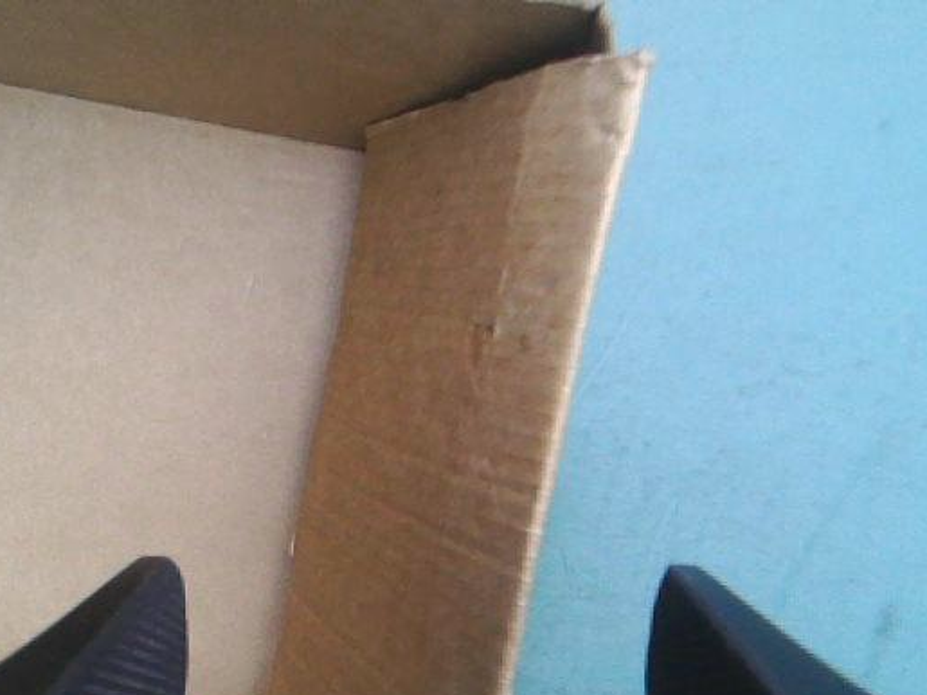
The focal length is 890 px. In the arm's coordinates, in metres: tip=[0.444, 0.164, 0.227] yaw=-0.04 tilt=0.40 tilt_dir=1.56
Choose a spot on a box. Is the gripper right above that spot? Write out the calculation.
Box: pixel (216, 287)
Going straight down, the gripper lands at: (418, 565)
Error right in the image ≈ -0.059 m
Error up in the image ≈ 0.065 m
Image right, in the arm's axes = (cos(yaw), sin(yaw)) = (cos(-0.04), sin(-0.04)) = (0.999, -0.040)
Image up, in the arm's axes = (-sin(yaw), cos(yaw)) = (0.040, 0.999)
Move = error right · image right + error up · image up = -0.059 · (0.999, -0.040) + 0.065 · (0.040, 0.999) = (-0.056, 0.067) m
New position = tip + move = (0.444, 0.164) + (-0.056, 0.067) = (0.388, 0.231) m
Distance to move = √((-0.056)² + 0.067²) = 0.087 m
Lined up (within 0.02 m)? 0.087 ≥ 0.02, so no
